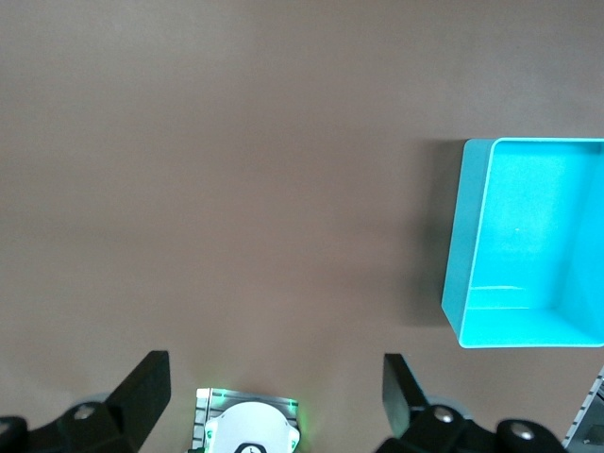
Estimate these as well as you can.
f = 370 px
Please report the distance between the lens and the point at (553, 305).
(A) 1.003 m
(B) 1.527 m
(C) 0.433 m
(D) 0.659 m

D

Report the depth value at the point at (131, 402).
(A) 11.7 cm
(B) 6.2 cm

A

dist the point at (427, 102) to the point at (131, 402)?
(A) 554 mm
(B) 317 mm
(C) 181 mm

A

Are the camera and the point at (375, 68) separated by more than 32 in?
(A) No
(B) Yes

A

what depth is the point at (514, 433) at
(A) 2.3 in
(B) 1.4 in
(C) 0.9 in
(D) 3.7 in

D

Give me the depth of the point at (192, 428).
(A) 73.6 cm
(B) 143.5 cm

A

